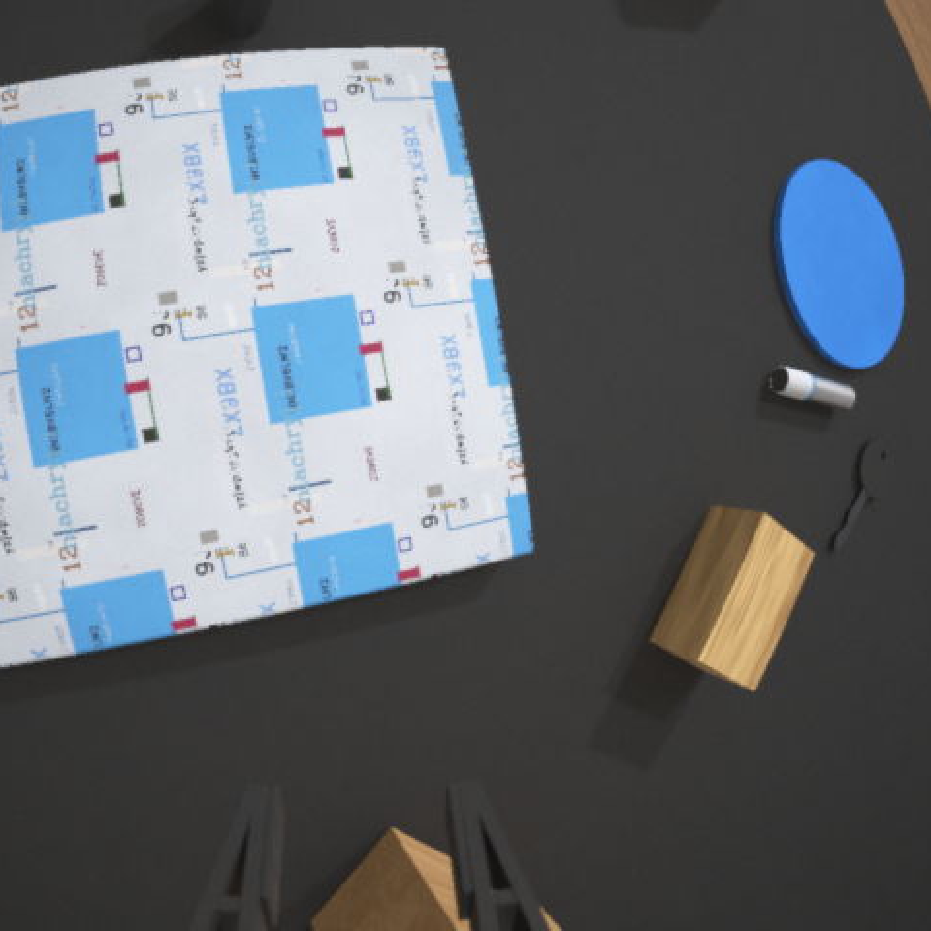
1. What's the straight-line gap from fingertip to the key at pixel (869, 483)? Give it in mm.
282 mm.
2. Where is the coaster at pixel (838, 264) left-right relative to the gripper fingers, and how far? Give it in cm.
Right by 20.3 cm.
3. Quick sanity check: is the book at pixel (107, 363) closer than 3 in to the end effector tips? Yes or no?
No.
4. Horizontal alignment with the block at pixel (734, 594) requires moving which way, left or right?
Right.
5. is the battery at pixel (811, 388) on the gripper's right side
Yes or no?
Yes.
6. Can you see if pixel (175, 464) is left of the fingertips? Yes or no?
Yes.
